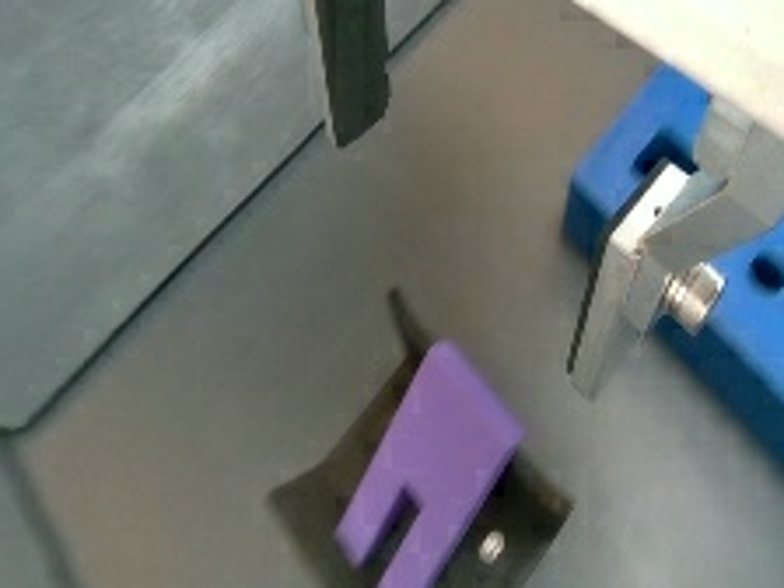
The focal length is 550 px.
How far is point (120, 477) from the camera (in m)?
0.344
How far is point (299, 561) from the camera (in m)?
0.318
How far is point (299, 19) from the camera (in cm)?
38.7
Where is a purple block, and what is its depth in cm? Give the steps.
Position in the image: (449, 439)
Opposite edges: (377, 457), (473, 515)
Size in the image = √((473 - 377)² + (515 - 457)²) = 112 px
True size ≈ 5.5 cm
Distance = focal length × true size / size in the image = 550 × 5.5 / 112 = 27.0 cm
